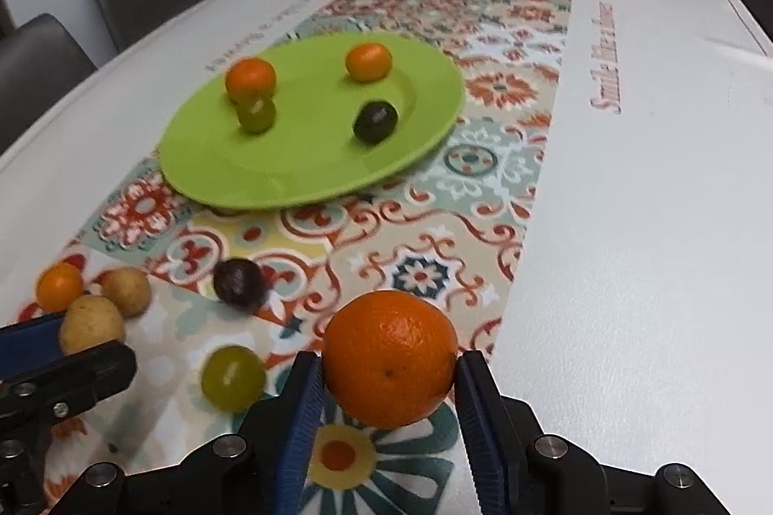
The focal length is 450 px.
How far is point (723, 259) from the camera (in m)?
0.193
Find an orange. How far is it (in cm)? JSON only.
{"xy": [388, 346], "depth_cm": 11.4}
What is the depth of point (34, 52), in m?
0.640
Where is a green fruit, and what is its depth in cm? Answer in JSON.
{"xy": [232, 372], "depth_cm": 16.3}
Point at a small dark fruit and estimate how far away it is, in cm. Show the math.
Pixel: (376, 119)
Endpoints: (365, 142), (386, 102)
Span in the image = sqrt((386 - 365)**2 + (142 - 102)**2) = 45 px
True span ~ 2.8 cm
Distance from the camera = focal length * true span / span in the image = 450 * 2.8 / 45 = 28.0 cm
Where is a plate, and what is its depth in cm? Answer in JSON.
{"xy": [308, 158], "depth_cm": 27.5}
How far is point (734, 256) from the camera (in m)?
0.193
